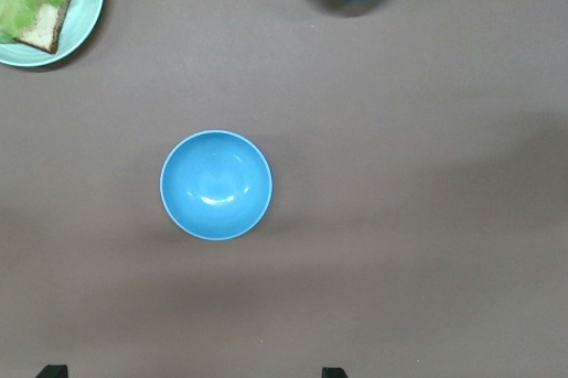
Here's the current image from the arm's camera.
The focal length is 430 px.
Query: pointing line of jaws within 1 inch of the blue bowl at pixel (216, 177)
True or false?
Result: false
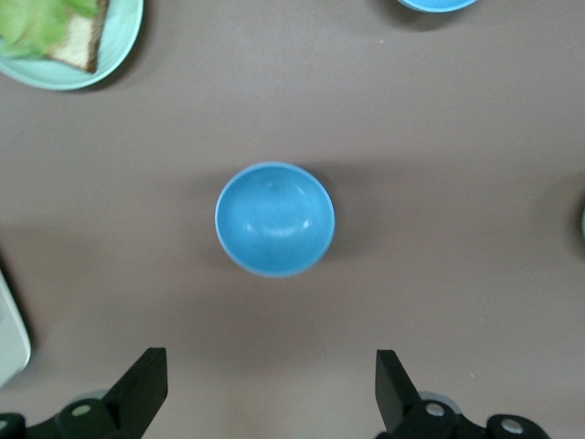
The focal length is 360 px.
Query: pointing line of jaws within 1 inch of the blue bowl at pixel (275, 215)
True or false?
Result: false
